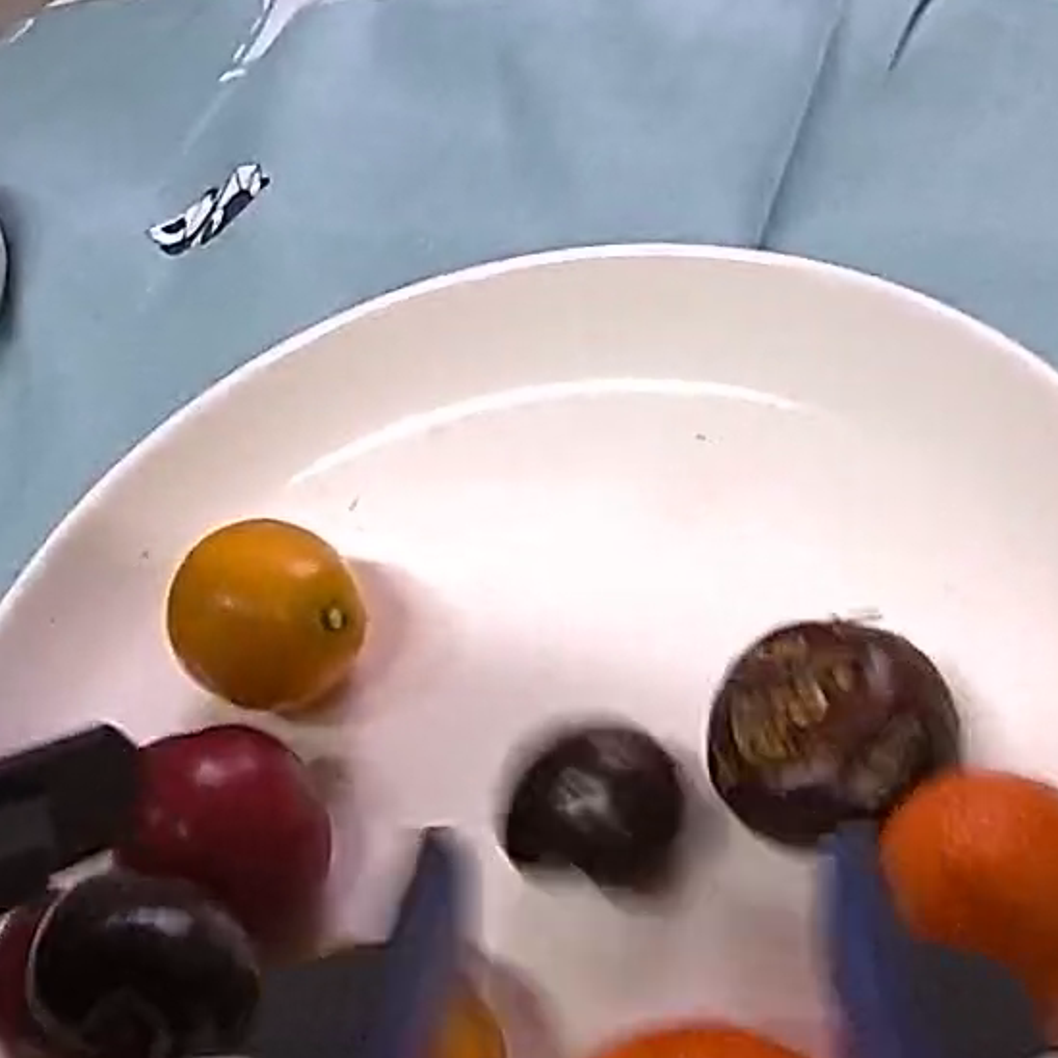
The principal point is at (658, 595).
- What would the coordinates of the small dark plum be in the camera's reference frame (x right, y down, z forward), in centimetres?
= (-0.8, 3.8, 18.1)
